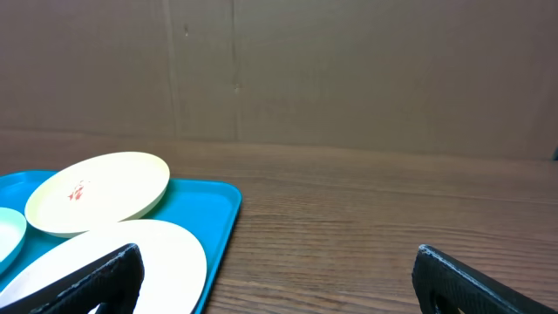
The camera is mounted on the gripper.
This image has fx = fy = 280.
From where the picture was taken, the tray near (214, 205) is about 42.2 cm away.
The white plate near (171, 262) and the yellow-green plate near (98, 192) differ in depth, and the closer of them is the white plate.
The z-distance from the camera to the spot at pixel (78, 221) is 38.1 cm.
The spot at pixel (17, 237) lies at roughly 33.2 cm from the camera.
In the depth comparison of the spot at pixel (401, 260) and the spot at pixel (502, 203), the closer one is the spot at pixel (401, 260).
